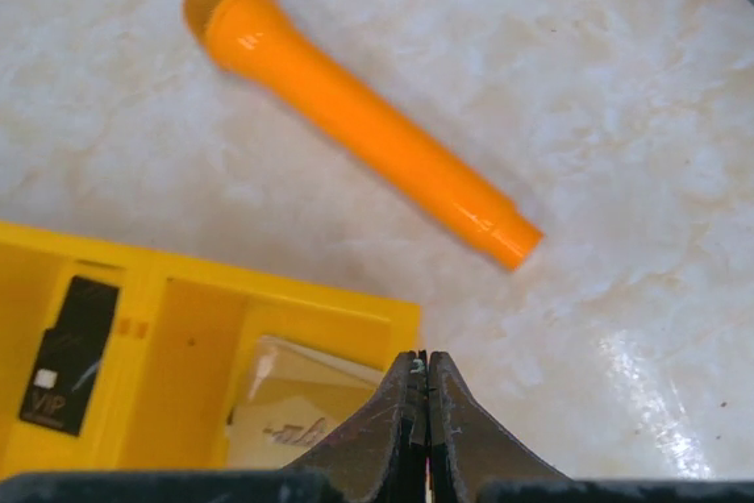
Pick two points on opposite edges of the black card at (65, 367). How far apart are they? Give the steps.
Real span ≈ 8.5 cm
Endpoints: (47, 427), (93, 280)
Apparent span = √((93 - 47)² + (427 - 280)²) = 154 px
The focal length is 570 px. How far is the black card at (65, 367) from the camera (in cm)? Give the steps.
Distance from the camera = focal length · real span / apparent span = 570 · 8.5 / 154 = 31.5 cm
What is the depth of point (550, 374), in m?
0.29
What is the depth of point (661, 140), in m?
0.30
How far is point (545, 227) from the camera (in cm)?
30.3
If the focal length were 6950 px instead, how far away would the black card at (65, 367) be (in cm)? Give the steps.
Distance from the camera = focal length · real span / apparent span = 6950 · 8.5 / 154 = 383.6 cm
